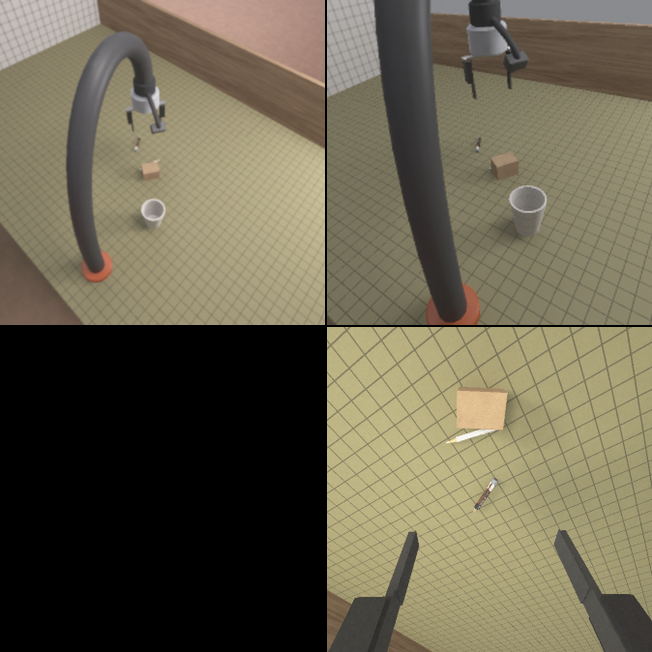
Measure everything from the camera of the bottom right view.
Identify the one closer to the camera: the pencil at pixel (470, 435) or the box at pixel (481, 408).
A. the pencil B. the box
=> B
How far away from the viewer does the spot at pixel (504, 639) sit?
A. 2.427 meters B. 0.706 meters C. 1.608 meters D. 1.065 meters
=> B
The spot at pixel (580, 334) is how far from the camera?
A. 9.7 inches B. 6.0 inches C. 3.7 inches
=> A
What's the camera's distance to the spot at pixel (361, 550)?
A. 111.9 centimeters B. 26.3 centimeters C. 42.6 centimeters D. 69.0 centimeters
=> C
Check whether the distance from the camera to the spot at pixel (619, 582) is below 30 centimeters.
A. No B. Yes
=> A
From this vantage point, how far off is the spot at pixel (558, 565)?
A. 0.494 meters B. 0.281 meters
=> A
